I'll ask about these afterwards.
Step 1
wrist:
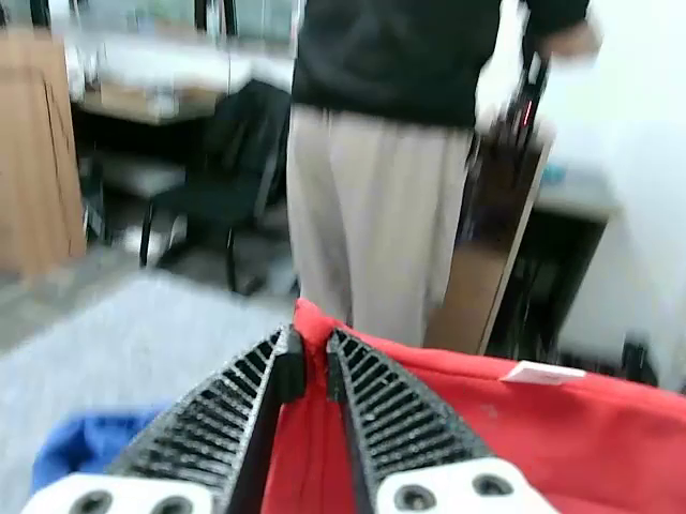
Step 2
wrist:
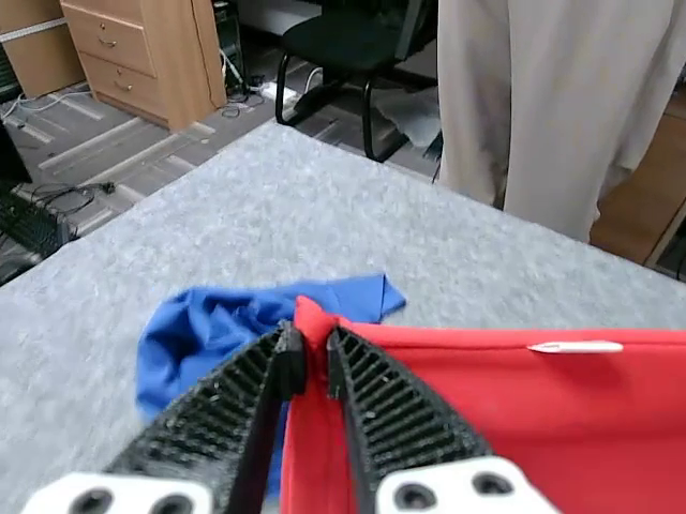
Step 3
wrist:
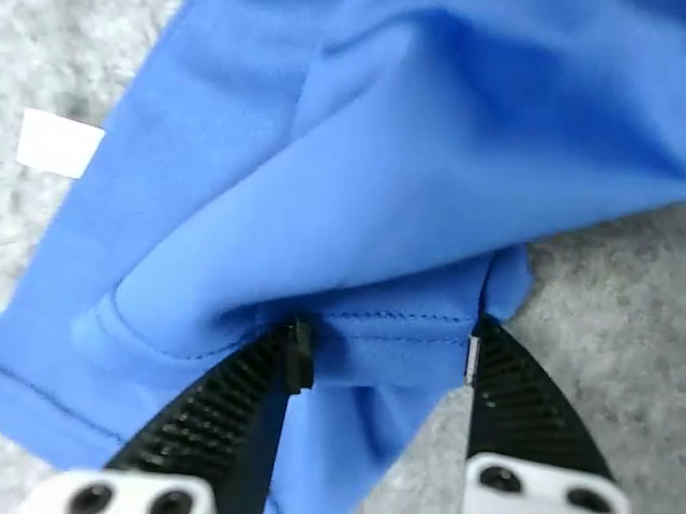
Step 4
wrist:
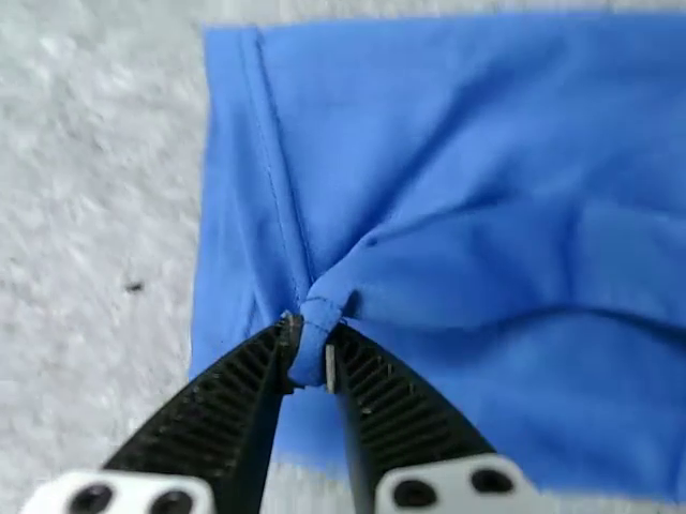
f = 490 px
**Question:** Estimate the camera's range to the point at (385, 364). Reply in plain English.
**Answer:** 0.11 m or so.

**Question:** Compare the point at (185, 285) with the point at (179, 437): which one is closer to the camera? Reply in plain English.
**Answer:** the point at (179, 437)

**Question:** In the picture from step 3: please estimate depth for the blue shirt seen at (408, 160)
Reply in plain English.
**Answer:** I'd estimate 0.11 m.

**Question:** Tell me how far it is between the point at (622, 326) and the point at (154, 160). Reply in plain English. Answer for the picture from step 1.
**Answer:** Close to 1.96 m.

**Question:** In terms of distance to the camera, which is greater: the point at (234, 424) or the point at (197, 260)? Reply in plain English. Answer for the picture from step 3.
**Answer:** The point at (197, 260), by depth.

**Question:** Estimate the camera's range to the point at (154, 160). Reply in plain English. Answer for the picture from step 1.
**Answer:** 2.26 m from the camera.

